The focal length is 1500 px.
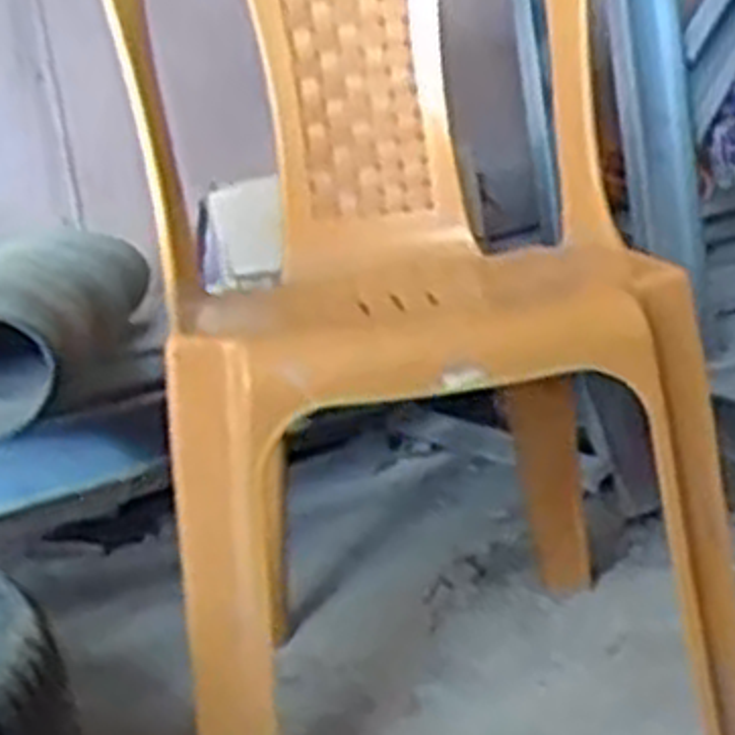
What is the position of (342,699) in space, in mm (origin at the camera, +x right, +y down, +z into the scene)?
(-23, 310, 1390)

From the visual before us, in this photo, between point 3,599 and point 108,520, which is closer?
point 3,599

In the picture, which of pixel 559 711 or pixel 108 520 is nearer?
pixel 559 711

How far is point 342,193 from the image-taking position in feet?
4.505

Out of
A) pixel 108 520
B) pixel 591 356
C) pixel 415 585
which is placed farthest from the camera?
pixel 108 520

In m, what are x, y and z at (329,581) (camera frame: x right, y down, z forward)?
(-0.041, 0.237, 1.653)

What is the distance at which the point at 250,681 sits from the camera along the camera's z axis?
44.01 inches

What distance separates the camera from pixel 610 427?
1.668 m

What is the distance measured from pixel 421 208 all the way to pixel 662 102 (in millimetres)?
341

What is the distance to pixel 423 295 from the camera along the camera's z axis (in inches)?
52.13

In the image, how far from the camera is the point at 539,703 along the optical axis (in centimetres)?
139.8

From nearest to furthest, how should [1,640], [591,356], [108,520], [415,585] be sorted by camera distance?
[1,640] < [591,356] < [415,585] < [108,520]

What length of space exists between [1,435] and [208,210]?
1.252 ft

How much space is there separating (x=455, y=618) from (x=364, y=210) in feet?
1.497

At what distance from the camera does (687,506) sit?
1.135m

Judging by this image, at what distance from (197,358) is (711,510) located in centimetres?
41.2

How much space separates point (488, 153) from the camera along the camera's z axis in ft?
5.480

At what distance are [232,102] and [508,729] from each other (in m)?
0.759

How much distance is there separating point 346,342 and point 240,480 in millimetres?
127

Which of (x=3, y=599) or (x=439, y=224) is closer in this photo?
(x=3, y=599)

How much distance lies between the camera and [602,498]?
5.311ft

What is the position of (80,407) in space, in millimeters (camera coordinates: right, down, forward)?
(-278, 39, 1473)

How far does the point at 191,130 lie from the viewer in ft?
5.263
